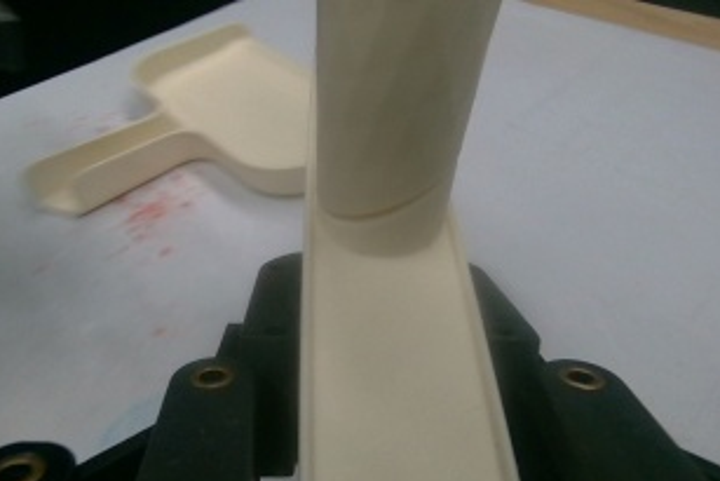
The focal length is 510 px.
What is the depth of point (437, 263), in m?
0.092
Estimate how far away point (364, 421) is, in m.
0.072
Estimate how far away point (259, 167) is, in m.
0.238
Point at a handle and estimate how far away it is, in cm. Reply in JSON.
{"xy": [78, 179], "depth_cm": 24.3}
